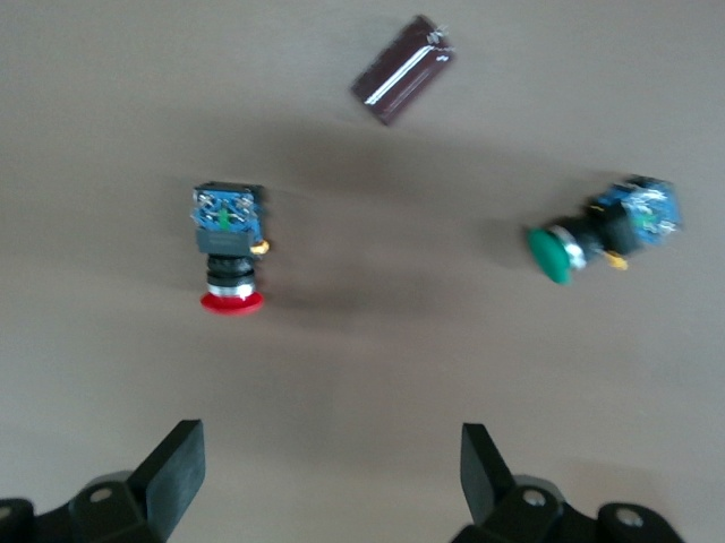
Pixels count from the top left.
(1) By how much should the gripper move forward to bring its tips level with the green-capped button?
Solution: About 0.102 metres.
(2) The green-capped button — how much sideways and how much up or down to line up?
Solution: 0.155 metres to the right, then 0.074 metres up.
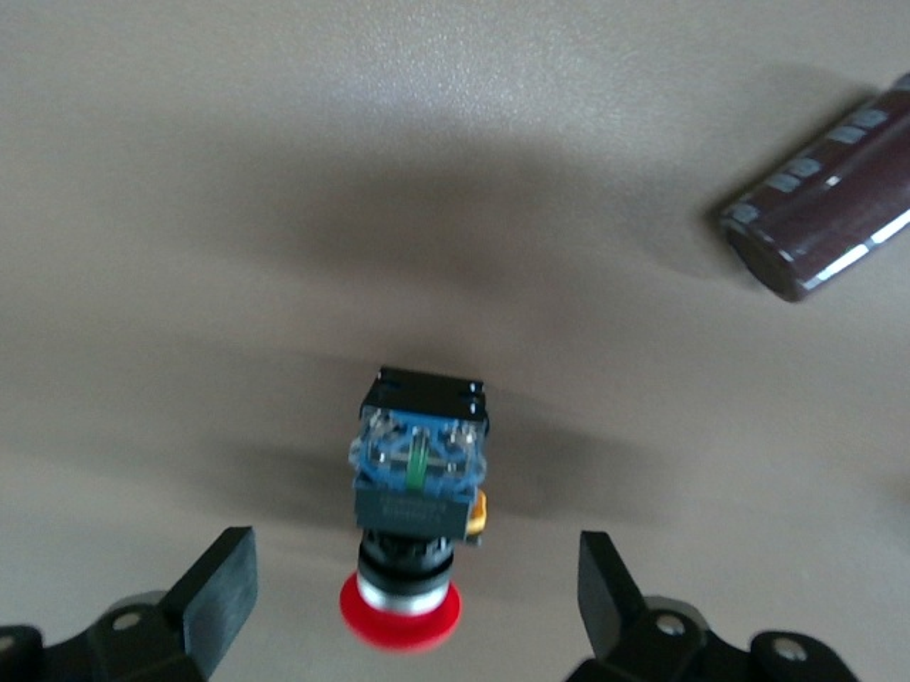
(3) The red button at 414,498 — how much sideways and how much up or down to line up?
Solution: 0.001 metres to the left, then 0.019 metres up.
